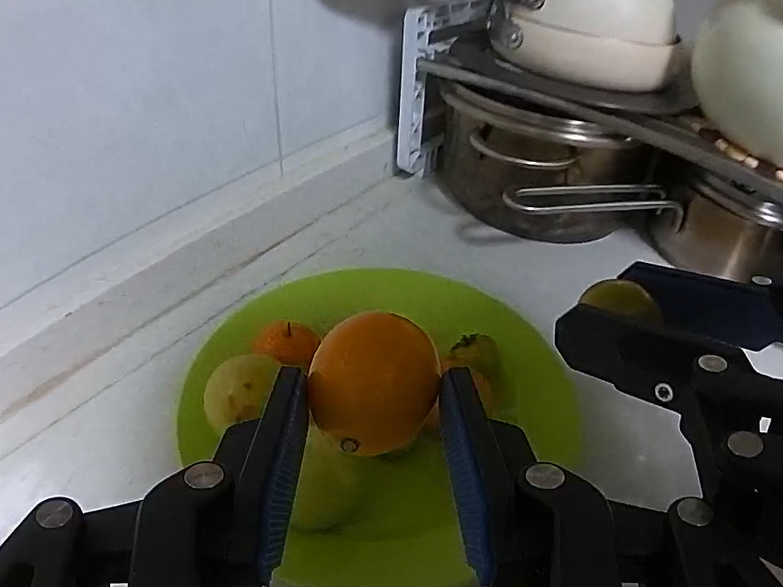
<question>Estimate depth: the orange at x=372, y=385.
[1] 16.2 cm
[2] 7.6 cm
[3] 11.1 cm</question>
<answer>[3] 11.1 cm</answer>
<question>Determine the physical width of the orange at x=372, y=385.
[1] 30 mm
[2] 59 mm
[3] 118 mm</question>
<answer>[1] 30 mm</answer>
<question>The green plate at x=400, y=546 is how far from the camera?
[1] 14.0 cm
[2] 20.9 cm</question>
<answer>[2] 20.9 cm</answer>
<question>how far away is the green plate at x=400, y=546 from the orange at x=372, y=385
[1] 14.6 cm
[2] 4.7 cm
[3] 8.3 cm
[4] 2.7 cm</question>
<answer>[1] 14.6 cm</answer>
